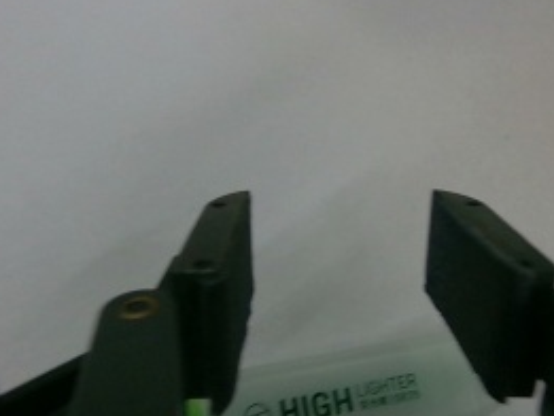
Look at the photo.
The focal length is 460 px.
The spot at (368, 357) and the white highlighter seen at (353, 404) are 0.014 m apart.
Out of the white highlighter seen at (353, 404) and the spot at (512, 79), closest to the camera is the white highlighter seen at (353, 404).
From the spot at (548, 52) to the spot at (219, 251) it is 0.185 m.
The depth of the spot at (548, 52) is 0.190 m.
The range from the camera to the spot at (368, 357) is 0.143 m.
